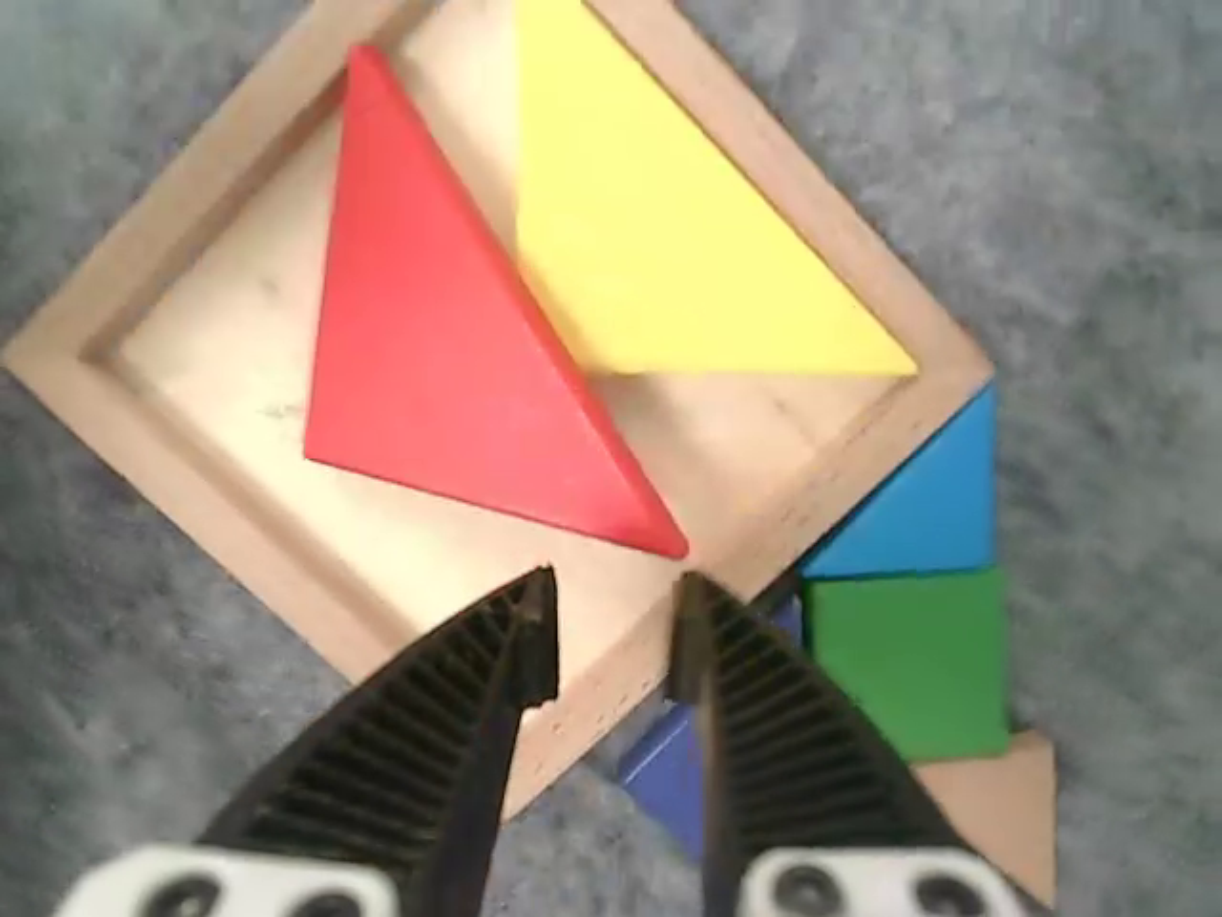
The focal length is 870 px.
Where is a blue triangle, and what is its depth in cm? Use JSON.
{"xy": [927, 520], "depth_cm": 15.5}
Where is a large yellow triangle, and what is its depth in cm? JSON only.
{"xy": [659, 262], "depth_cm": 14.7}
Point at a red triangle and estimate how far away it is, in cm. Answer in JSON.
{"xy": [451, 392], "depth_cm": 14.1}
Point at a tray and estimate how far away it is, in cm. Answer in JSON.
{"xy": [167, 352], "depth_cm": 15.5}
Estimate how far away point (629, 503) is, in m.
0.130
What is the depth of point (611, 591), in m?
0.160
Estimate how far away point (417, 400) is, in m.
0.143
